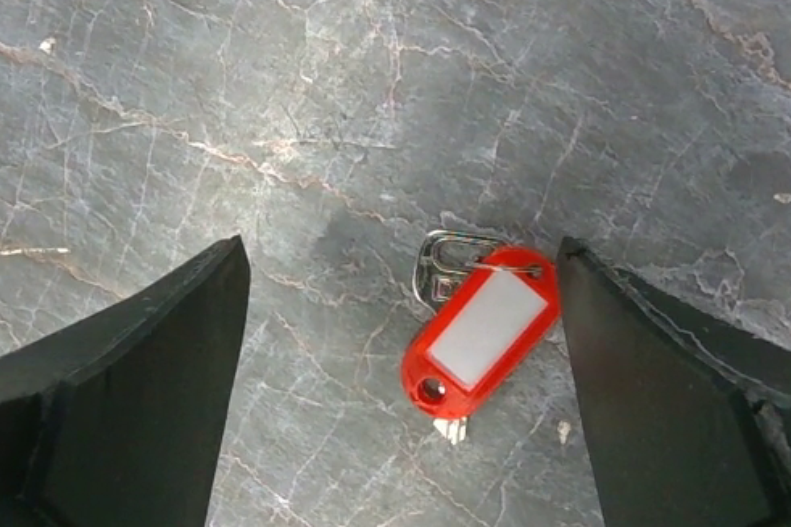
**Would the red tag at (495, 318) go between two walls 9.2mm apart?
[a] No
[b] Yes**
a

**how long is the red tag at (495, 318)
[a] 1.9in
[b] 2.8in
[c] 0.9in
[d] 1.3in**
a

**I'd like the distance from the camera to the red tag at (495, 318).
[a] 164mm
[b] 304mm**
a

